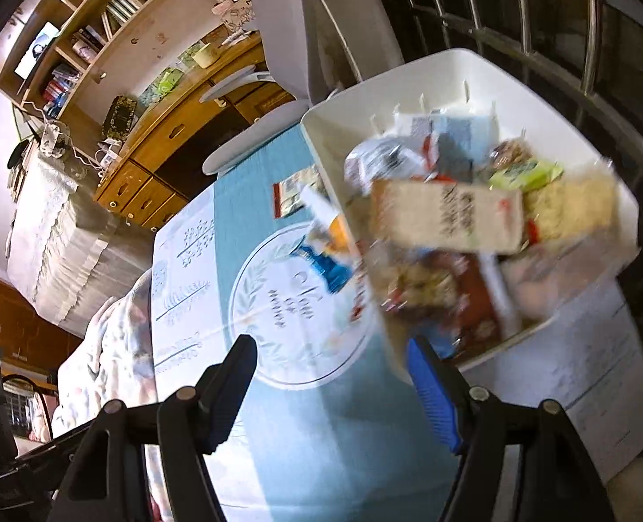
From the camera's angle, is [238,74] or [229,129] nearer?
[238,74]

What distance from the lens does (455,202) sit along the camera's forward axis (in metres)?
0.189

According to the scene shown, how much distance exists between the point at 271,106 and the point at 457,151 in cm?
94.9

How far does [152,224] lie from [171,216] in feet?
0.420

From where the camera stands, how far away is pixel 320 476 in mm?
222

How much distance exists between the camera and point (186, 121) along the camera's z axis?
0.899 meters

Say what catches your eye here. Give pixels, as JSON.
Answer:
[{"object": "bin", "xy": [331, 148]}]

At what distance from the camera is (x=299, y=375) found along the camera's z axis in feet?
0.912

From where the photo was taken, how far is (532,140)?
219 mm

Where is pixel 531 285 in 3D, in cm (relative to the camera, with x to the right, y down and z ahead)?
(13.7, 1.5, 13.9)

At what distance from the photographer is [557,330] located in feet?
0.575

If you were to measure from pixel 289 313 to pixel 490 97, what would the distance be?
37.8 centimetres

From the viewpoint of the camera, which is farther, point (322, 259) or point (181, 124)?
point (181, 124)

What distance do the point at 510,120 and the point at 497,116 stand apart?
0.029 m

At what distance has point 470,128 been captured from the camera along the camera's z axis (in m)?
0.256

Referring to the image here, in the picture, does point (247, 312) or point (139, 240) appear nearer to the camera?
point (247, 312)

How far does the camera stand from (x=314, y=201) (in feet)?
0.962

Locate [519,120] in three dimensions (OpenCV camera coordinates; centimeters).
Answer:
(22.9, -16.8, 22.3)
